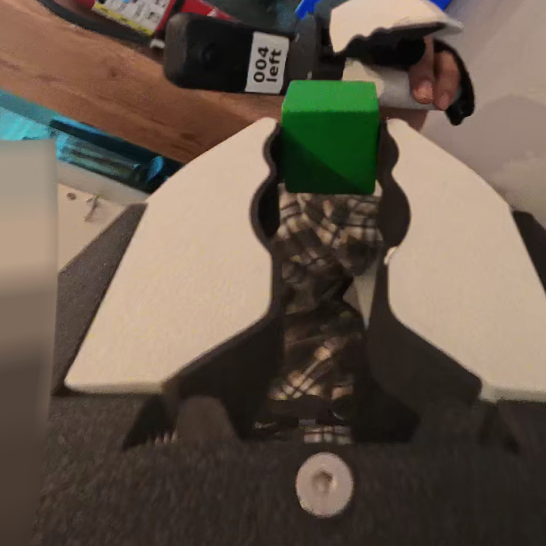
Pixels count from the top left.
What distance is the green cube near (x=328, y=145) from the camera at? Report lengths in centimeters. Return JSON.
Answer:
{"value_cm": 11.8}
Between the spot at (x=437, y=73) and the spot at (x=150, y=129), which is at greater depth? Return JSON.
Answer:
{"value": "spot at (x=150, y=129)"}
Judging from the image, how far is the spot at (x=338, y=150) from the green cube near (x=328, y=145)? Report lengths in centimeters. Return JSON.
Answer:
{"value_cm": 0.3}
I want to know how far the spot at (x=149, y=14) is from the spot at (x=78, y=78). Report lengths in centimeters. Return JSON.
Answer:
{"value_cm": 16.5}
Depth reading at the spot at (x=149, y=14)? Report lengths in centimeters. Return JSON.
Answer:
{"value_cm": 75.0}
